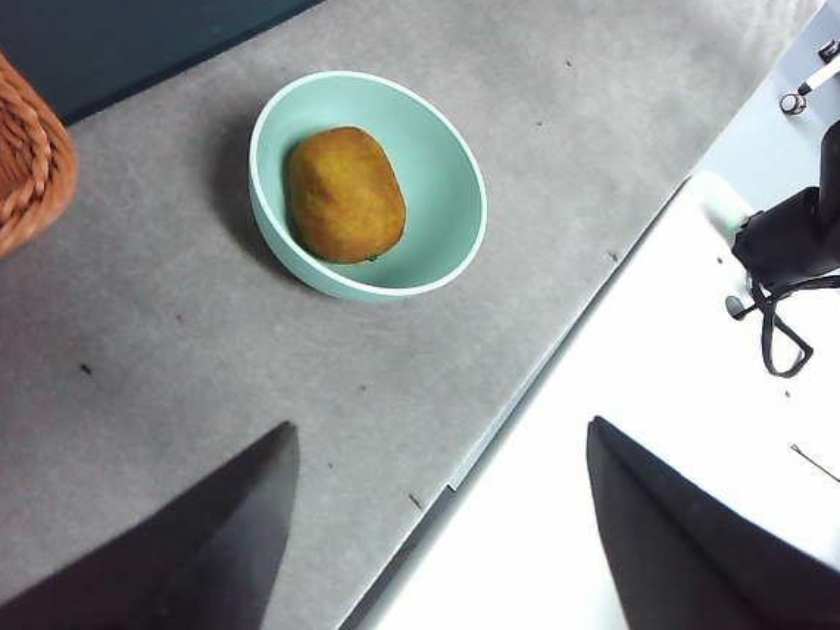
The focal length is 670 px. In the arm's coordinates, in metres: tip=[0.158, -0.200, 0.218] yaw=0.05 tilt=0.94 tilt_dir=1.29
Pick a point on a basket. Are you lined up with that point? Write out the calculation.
Basket: pixel (19, 162)
Spot straight below the gripper: (256, 560)
Error right in the picture ≈ -0.115 m
Error up in the picture ≈ 0.122 m
Picture right, in the arm's axes = (cos(yaw), sin(yaw)) = (cos(0.05), sin(0.05)) = (0.999, 0.050)
Picture up, in the arm's axes = (-sin(yaw), cos(yaw)) = (-0.050, 0.999)
Move = error right * picture right + error up * picture up = -0.115 * (0.999, 0.050) + 0.122 * (-0.050, 0.999) = (-0.121, 0.116) m
Target = tip + move = (0.158, -0.200) + (-0.121, 0.116) = (0.037, -0.084) m
Length of the move = sqrt((-0.121)^2 + 0.116^2) = 0.168 m
Lined up (within 0.02 m)? 0.168 >= 0.02, so no
